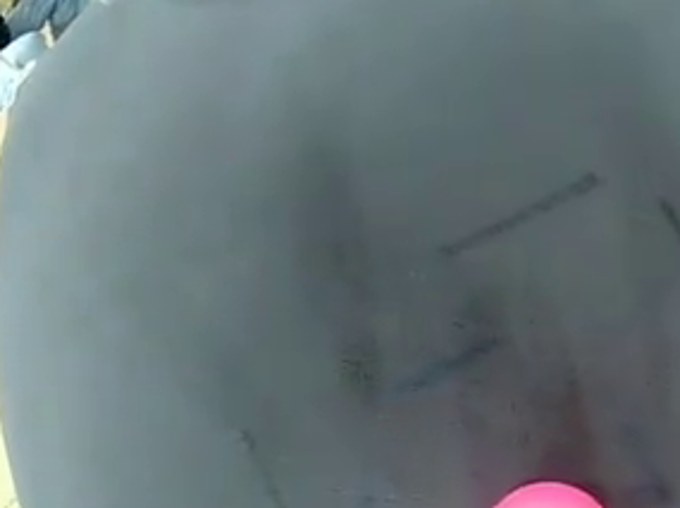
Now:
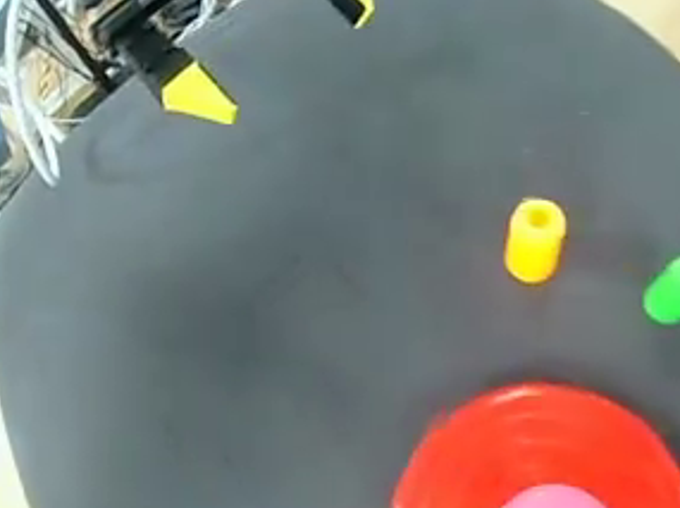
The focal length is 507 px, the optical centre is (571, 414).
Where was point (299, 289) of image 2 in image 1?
[580, 227]
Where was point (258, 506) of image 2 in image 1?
out of view
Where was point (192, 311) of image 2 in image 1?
[317, 223]
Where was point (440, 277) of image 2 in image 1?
out of view
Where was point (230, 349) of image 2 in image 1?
[402, 321]
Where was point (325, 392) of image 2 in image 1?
[625, 459]
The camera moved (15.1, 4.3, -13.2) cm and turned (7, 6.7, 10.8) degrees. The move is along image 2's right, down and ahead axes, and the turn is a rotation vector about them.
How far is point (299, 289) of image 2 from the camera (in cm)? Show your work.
Match in image 1: (580, 227)
Lens distortion: too large to triangulate
Estimated depth ≈ 28.5 cm
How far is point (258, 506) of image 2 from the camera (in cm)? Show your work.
Match in image 1: out of view, so can't triangulate
Estimated depth ≈ 26.6 cm
